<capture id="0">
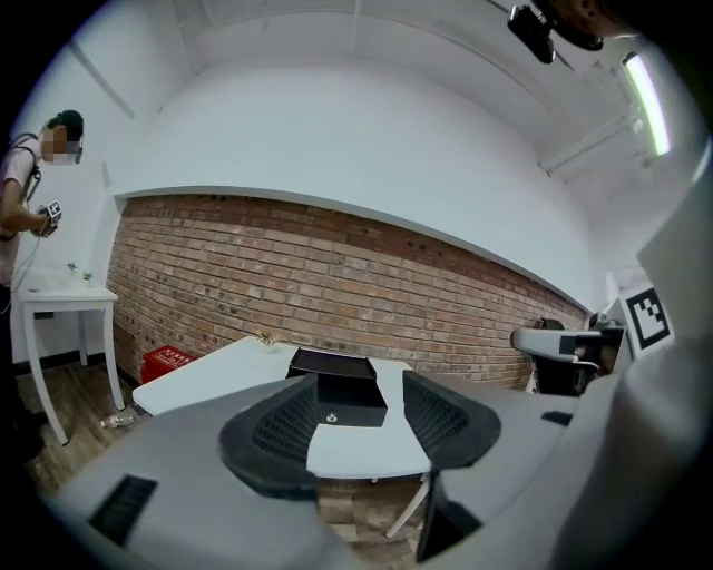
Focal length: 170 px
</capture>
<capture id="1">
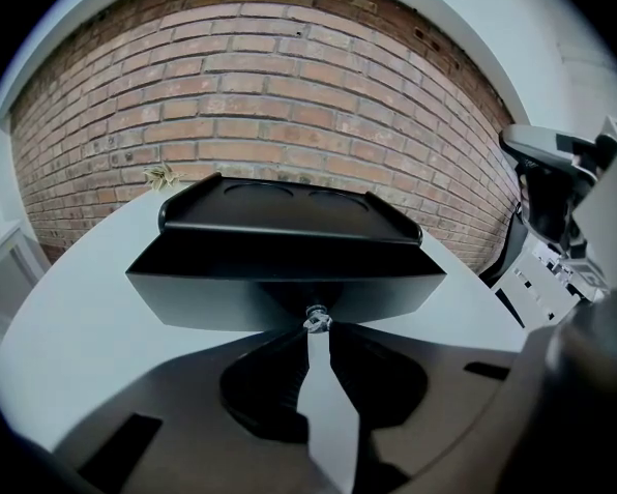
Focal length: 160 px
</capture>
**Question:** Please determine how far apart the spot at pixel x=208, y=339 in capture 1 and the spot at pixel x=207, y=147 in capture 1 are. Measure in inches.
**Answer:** 17.2 in.

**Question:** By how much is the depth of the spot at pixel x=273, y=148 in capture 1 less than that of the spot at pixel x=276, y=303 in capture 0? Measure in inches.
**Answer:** 15.0 in.

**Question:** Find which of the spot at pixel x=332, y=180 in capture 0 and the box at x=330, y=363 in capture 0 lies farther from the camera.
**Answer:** The spot at pixel x=332, y=180 in capture 0.

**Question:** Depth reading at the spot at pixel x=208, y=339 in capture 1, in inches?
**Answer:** 4.8 in.

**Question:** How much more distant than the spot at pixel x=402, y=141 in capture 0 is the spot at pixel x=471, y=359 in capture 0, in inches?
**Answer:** 5.7 in.

